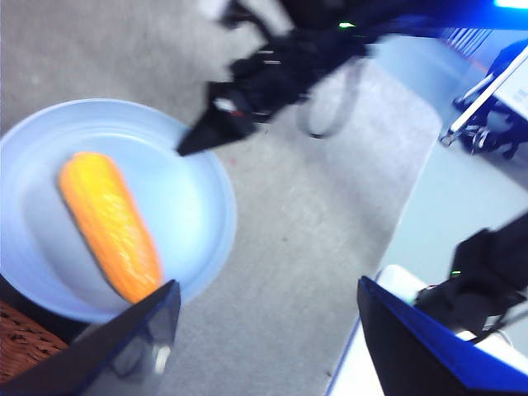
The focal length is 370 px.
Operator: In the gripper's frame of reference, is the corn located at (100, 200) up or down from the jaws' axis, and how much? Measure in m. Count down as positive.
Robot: 0.037
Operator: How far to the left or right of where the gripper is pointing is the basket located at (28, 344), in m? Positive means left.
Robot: 0.181
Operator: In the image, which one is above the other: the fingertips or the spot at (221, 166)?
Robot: the spot at (221, 166)
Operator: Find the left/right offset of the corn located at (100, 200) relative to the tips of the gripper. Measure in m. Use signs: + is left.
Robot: 0.139
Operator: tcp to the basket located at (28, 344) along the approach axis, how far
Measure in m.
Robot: 0.118
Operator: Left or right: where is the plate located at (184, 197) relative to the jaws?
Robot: left
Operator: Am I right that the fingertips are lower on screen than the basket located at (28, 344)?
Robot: no
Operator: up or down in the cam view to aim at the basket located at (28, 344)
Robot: down
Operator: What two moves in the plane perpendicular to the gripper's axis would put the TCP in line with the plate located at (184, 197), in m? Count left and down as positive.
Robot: 0.096, 0.074
